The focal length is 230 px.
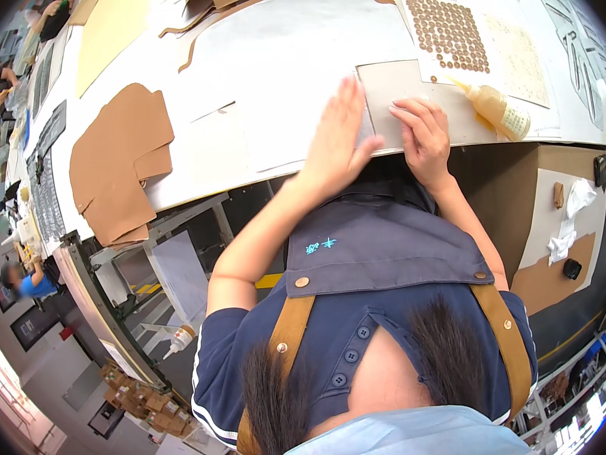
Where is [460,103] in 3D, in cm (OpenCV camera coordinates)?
(25.5, -19.9, 27.3)

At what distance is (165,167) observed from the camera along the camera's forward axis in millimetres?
388

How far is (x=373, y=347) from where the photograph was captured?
0.18m

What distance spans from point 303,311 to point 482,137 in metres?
0.38

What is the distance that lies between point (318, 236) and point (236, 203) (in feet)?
3.28

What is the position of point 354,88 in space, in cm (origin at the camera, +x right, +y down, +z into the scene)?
(6.7, -18.1, 26.0)

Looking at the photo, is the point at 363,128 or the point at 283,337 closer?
the point at 283,337

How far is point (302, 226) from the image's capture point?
34.6 centimetres

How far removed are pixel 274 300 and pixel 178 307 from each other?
628 millimetres

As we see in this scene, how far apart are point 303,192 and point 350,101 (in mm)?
136

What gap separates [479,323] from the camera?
162 millimetres

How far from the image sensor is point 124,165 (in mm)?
387

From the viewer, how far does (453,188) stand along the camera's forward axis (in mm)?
310

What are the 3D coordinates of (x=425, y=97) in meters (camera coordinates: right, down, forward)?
(0.190, -0.200, 0.283)

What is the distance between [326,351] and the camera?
0.19 metres

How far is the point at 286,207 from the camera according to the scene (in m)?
0.31

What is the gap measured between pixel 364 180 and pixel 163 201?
1.380ft

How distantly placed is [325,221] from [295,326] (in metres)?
0.16

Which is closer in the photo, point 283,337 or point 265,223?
point 283,337

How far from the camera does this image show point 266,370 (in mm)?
187
